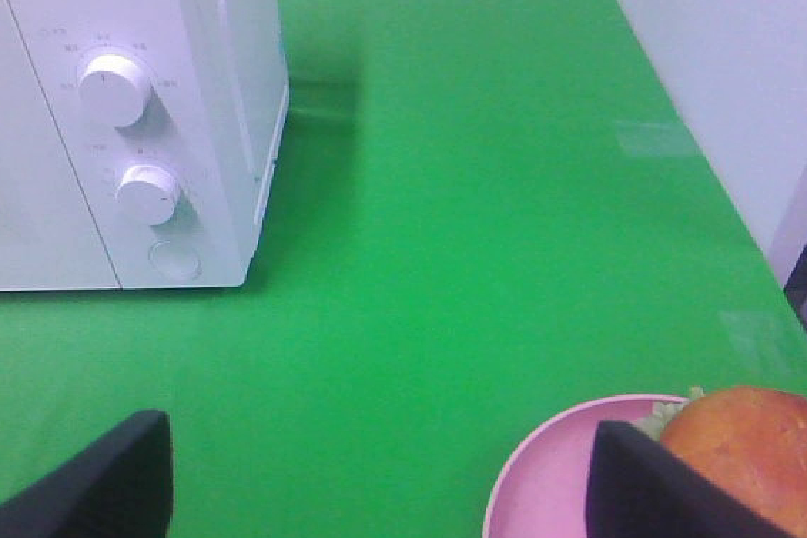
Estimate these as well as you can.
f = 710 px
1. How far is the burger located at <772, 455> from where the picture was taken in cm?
31.3 centimetres
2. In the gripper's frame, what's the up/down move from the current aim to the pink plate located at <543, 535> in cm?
19.8 centimetres down
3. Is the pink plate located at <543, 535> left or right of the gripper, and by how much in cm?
9.0 centimetres right
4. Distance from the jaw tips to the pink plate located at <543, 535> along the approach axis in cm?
21.3 centimetres
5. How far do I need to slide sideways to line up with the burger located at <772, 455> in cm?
17.1 centimetres right
